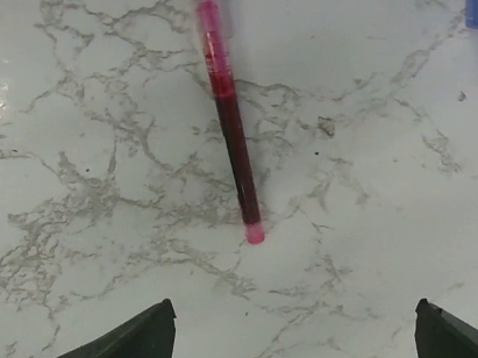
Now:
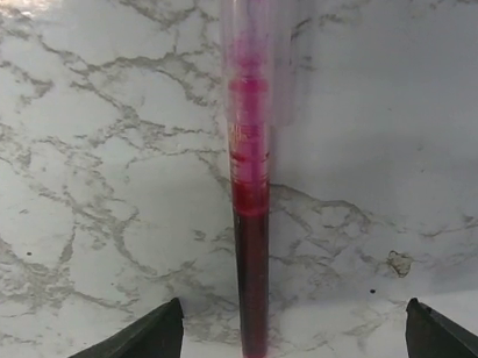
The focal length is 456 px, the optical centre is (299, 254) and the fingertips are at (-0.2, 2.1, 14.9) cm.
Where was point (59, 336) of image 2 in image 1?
[113, 244]
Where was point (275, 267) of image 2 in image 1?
[249, 147]
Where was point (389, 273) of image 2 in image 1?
[322, 136]
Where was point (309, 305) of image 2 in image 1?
[279, 174]
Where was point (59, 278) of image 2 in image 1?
[109, 188]
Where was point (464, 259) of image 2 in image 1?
[366, 114]
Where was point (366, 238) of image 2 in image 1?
[300, 110]
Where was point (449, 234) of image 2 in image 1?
[350, 95]
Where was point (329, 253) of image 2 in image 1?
[280, 127]
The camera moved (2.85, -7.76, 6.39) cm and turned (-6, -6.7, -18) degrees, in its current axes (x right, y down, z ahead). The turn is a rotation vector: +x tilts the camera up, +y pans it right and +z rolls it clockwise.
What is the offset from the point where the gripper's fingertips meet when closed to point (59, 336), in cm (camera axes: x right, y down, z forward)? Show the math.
In image 1: (113, 244)
Lens distortion: small
Without the rotation = (113, 244) rotated by (6, 6.7, 18) degrees = (189, 150)
Disparity in y = 150 − 336 = -186 px
Pixels from centre = 150 − 254 = -104 px
Depth = (focal length × move down − pixels from centre × move ahead) / disparity = (456 × (-7.76) − (-104) × 6.39) / (-186) = (-3538.56 − (-664.56)) / (-186) = -2874 / (-186) = 15.5 cm
Right of the camera = (x − centre x) × depth / focal length = (59 − 299) × 15.5 / 456 = -8.2 cm
Down from the camera = (y − centre y) × depth / focal length = (336 − 254) × 15.5 / 456 = 2.8 cm
Offset = (right, down, depth) − fingertips = (-8.2, 2.8, 15.5) − (-0.2, 2.1, 14.9) = (-8.0, 0.7, 0.6) cm
If I closed now, would that point be between the fingertips? no
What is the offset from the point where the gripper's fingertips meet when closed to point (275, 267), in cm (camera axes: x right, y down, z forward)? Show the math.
In image 1: (249, 147)
Lens distortion: small
Without the rotation = (249, 147) rotated by (6, 6.7, 18) degrees = (345, 94)
Disparity in y = 94 − 267 = -173 px
Pixels from centre = 94 − 254 = -160 px
Depth = (focal length × move down − pixels from centre × move ahead) / disparity = (456 × (-7.76) − (-160) × 6.39) / (-173) = (-3538.56 − (-1022.4)) / (-173) = -2516.16 / (-173) = 14.5 cm
Right of the camera = (x − centre x) × depth / focal length = (275 − 299) × 14.5 / 456 = -0.8 cm
Down from the camera = (y − centre y) × depth / focal length = (267 − 254) × 14.5 / 456 = 0.4 cm
Offset = (right, down, depth) − fingertips = (-0.8, 0.4, 14.5) − (-0.2, 2.1, 14.9) = (-0.6, -1.7, -0.4) cm
If I closed now, would that point be between the fingertips? maybe
